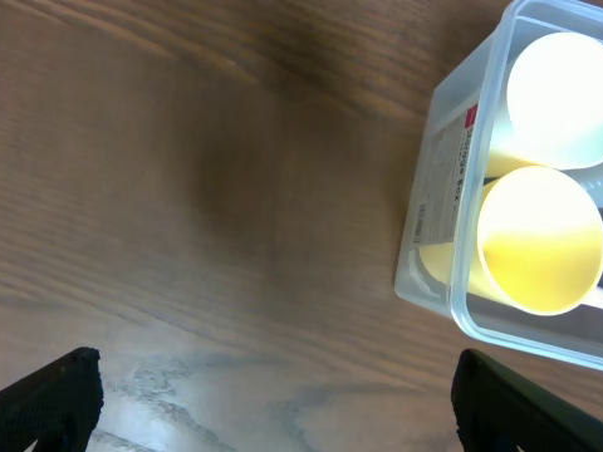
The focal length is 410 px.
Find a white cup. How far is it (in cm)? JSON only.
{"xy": [565, 108], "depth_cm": 22.3}
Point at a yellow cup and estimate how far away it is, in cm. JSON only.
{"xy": [540, 240], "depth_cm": 24.1}
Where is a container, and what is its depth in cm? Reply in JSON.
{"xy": [591, 338], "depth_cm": 30.9}
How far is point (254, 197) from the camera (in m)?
0.283
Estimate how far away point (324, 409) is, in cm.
27.8
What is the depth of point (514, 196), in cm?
22.9
